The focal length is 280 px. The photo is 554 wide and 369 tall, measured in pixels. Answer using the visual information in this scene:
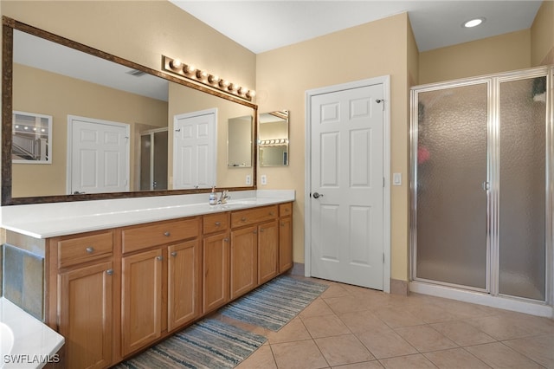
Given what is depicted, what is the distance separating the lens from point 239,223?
2436 millimetres

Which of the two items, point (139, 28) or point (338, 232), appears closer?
point (139, 28)

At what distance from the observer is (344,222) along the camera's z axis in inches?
117

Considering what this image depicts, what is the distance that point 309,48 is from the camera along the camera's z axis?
10.4ft

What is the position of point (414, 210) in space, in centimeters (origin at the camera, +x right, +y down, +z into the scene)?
(137, 26, 279)

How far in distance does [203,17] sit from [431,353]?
3.33 metres

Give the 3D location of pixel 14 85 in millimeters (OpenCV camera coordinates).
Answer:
(-1490, -562, 1586)

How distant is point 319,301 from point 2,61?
9.13 ft

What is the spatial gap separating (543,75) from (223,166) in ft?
9.62

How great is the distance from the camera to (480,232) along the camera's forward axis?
2537mm

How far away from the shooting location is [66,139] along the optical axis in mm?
1785

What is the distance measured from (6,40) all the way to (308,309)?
2.73 meters

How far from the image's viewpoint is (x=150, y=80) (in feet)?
7.58

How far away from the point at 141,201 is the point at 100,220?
1.88 feet

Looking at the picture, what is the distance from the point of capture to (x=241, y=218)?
2.47 m

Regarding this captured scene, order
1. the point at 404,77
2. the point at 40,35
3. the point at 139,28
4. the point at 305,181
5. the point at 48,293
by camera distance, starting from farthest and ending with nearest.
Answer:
the point at 305,181 → the point at 404,77 → the point at 139,28 → the point at 40,35 → the point at 48,293

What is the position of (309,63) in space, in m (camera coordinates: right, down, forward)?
(0.37, -1.37, 3.18)

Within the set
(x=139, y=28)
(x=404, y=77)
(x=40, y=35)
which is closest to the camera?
(x=40, y=35)

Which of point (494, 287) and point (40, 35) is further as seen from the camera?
point (494, 287)

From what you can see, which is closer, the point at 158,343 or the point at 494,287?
the point at 158,343

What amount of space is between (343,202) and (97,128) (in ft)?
7.47

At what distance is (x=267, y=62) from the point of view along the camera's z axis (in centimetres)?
346

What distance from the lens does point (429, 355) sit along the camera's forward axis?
5.82ft
